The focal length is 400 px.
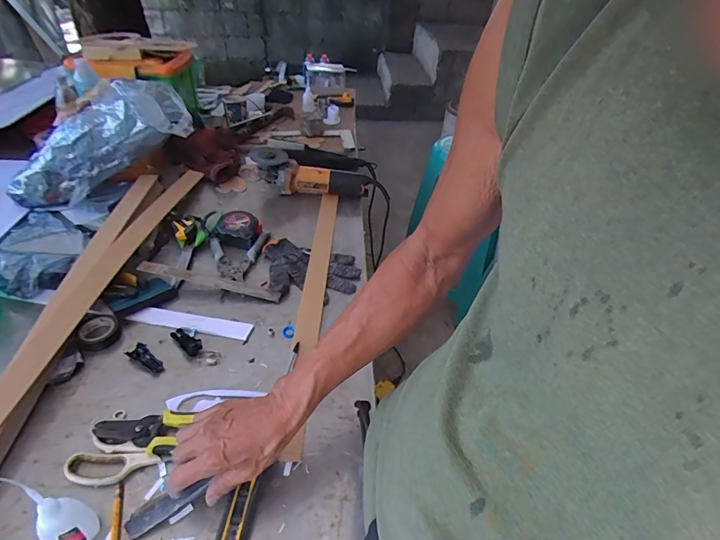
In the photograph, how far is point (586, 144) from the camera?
203mm

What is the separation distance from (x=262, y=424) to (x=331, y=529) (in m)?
0.146

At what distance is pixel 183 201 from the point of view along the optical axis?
2.906 feet

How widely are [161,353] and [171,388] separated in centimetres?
6.6

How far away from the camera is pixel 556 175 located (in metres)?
0.222

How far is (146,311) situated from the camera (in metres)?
0.648

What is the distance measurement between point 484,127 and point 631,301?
169 millimetres

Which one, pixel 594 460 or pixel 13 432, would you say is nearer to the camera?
pixel 594 460

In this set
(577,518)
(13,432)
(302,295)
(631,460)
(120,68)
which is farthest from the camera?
(120,68)

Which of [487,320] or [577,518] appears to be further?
[487,320]

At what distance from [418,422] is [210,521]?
11.58 inches

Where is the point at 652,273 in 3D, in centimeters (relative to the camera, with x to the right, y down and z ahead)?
(12.5, 0.1, 17.0)

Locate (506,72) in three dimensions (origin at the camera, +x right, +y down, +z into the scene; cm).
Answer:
(9.2, -12.3, 24.9)

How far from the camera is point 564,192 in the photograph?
0.215 m

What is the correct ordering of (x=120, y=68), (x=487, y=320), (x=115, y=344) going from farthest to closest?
(x=120, y=68)
(x=115, y=344)
(x=487, y=320)

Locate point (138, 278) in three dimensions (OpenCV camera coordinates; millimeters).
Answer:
(-381, 15, 686)

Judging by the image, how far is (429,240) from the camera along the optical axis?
16.18 inches

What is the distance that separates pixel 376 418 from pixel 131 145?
0.761 metres

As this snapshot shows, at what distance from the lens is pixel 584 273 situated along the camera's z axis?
19.7cm

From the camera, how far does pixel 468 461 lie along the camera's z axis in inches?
10.11

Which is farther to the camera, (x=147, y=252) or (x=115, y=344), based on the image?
(x=147, y=252)

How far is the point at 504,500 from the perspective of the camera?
0.781ft

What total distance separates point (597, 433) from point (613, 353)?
0.049 meters
